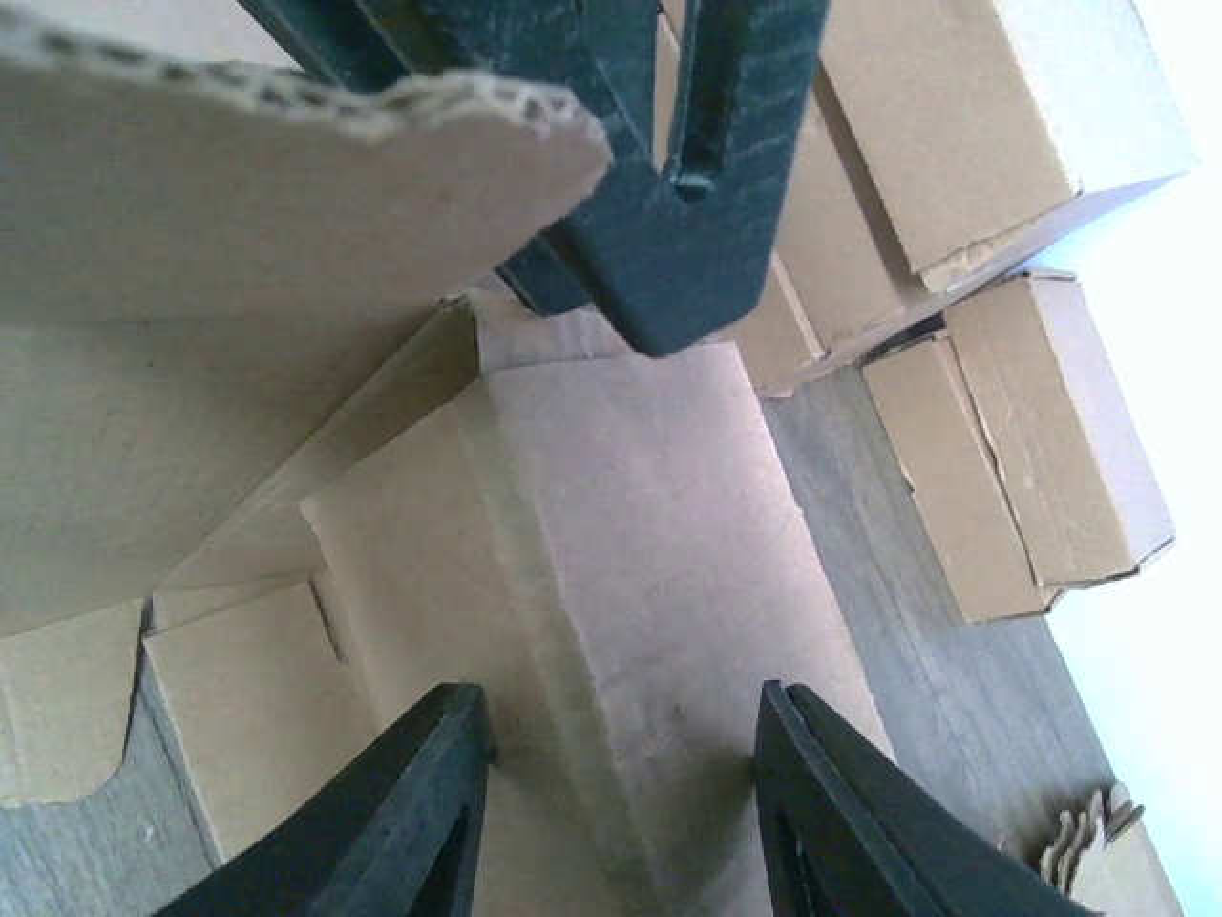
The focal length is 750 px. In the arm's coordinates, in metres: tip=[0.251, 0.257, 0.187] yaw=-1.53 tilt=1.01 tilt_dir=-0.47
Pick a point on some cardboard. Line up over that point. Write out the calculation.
Cardboard: at (69, 669)
Where the gripper would land: (619, 727)
Error right in the image ≈ -0.054 m
Error up in the image ≈ 0.018 m
Image right, in the arm's axes = (cos(yaw), sin(yaw)) = (cos(-1.53), sin(-1.53)) = (0.041, -0.999)
Image up, in the arm's axes = (-sin(yaw), cos(yaw)) = (0.999, 0.041)
Move = error right × image right + error up × image up = -0.054 × (0.041, -0.999) + 0.018 × (0.999, 0.041) = (0.016, 0.055) m
Goal = tip + move = (0.251, 0.257) + (0.016, 0.055) = (0.267, 0.312) m
Distance to move = √(0.016² + 0.055²) = 0.057 m
Lined up already (within 0.02 m)? 0.057 ≥ 0.02, so no
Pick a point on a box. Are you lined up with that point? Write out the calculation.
Box: at (1003, 411)
Where the gripper would land: (619, 727)
Error right in the image ≈ 0.361 m
Error up in the image ≈ 0.192 m
Image right, in the arm's axes = (cos(yaw), sin(yaw)) = (cos(-1.53), sin(-1.53)) = (0.041, -0.999)
Image up, in the arm's axes = (-sin(yaw), cos(yaw)) = (0.999, 0.041)
Move = error right × image right + error up × image up = 0.361 × (0.041, -0.999) + 0.192 × (0.999, 0.041) = (0.207, -0.353) m
Goal = tip + move = (0.251, 0.257) + (0.207, -0.353) = (0.458, -0.096) m
Distance to move = √(0.207² + (-0.353)²) = 0.409 m
Lined up (within 0.02 m)? 0.409 ≥ 0.02, so no
